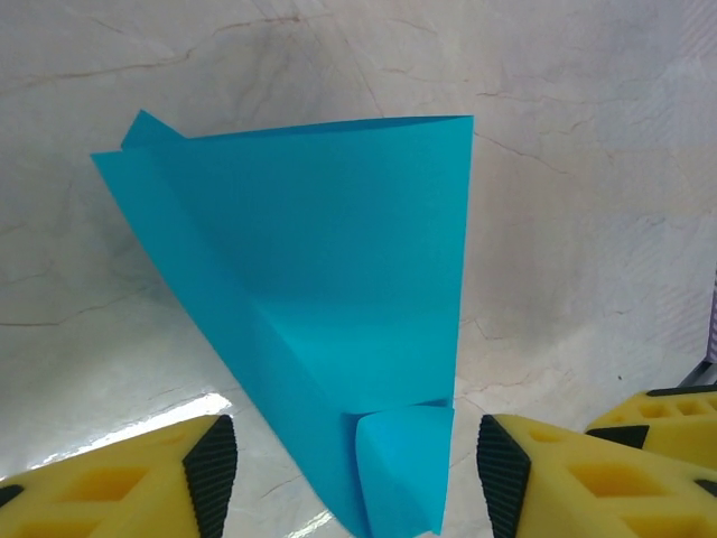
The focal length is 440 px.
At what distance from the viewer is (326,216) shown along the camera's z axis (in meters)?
0.112

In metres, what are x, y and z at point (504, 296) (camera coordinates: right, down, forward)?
(0.076, 0.013, 0.218)

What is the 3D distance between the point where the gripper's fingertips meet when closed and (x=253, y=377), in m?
0.051

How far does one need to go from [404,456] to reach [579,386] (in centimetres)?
18.0

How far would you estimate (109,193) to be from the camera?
10.6cm

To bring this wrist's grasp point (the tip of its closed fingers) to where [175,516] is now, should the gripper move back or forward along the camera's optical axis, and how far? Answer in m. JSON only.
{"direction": "back", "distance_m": 0.028}

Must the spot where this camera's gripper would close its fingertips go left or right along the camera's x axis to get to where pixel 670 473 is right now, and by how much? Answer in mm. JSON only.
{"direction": "right", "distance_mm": 46}

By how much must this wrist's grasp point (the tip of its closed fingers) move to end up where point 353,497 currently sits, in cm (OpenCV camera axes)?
(0.0, 5.1, 7.4)

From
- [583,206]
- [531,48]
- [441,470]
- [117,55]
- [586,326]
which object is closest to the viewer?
[117,55]

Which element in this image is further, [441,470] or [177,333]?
[441,470]

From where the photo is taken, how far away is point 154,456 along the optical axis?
7.1cm

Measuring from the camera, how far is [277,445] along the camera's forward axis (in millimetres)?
147

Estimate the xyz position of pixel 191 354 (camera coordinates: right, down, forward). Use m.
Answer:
(-0.046, 0.024, 0.125)

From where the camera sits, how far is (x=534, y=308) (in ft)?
0.779

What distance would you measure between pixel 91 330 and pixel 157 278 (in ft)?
0.065

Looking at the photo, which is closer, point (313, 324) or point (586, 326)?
point (313, 324)

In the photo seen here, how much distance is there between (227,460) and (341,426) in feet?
0.211

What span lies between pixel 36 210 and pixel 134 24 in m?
0.050

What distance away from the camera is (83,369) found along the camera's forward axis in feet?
0.355

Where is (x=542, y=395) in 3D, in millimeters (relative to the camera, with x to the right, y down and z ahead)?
(112, 73, 256)

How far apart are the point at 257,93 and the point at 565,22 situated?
178mm

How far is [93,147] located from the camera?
0.338ft

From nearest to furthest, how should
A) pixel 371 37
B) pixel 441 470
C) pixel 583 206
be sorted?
pixel 371 37 → pixel 441 470 → pixel 583 206

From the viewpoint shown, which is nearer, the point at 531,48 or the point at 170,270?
the point at 170,270

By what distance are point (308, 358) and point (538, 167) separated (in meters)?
0.159

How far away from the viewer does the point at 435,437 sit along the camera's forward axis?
0.536 ft

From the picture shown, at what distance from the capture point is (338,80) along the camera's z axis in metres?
0.142
